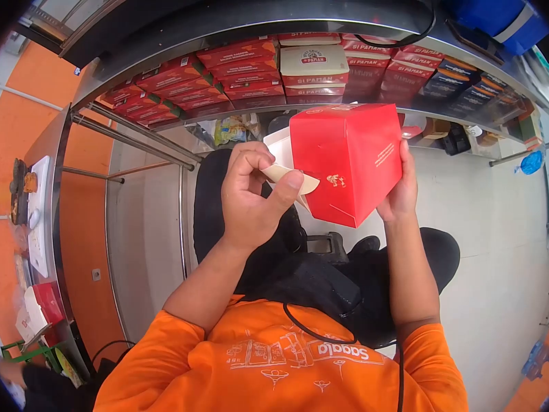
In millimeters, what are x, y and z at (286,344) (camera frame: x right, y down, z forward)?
(16, 191, 248)

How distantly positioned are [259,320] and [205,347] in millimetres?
113

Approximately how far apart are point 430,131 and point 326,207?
3.269 feet

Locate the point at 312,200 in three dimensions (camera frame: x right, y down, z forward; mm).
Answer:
(42, -6, 231)

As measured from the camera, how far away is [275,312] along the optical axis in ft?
1.032

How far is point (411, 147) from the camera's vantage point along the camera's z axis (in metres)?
0.916

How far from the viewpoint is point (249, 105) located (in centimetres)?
64.7

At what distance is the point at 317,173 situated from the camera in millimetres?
205

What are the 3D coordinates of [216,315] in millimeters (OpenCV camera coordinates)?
(-102, 189, 323)

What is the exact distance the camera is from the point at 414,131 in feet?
2.503

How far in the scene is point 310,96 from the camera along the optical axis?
59.1 cm

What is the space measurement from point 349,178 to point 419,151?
3.499 ft

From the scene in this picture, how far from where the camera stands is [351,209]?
0.195 m

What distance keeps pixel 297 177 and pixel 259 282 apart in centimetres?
26.0

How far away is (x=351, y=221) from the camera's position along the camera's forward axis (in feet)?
0.660

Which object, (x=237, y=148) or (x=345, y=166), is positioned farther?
(x=237, y=148)

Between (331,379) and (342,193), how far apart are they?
219 mm

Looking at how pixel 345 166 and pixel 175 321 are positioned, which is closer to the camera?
pixel 345 166

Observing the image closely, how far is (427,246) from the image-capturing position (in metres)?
0.407

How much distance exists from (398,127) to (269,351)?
358mm
